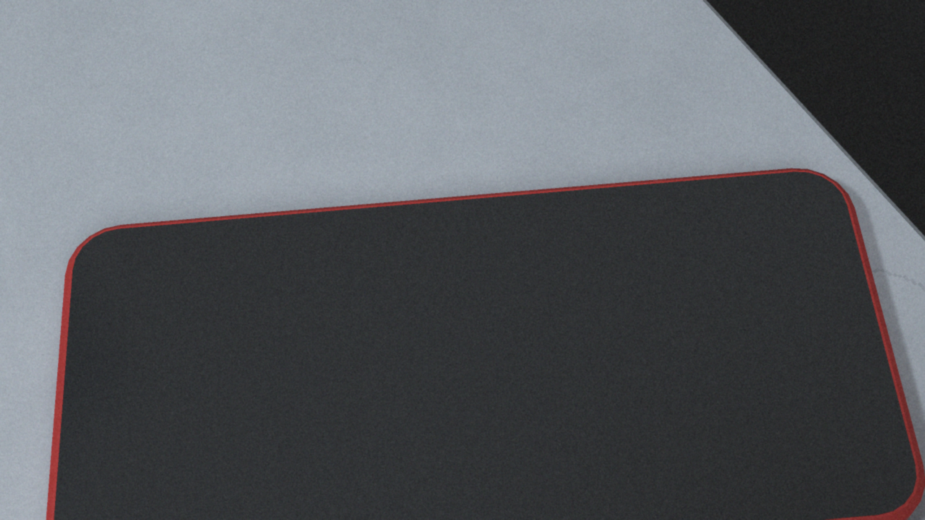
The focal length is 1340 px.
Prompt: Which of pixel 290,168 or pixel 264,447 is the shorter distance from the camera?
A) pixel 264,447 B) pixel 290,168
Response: A)

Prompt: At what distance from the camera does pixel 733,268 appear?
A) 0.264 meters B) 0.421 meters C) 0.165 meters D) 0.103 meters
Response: A)

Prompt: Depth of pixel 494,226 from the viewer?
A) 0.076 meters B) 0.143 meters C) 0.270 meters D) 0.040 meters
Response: C)

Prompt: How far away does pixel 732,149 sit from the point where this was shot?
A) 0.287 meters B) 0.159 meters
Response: A)

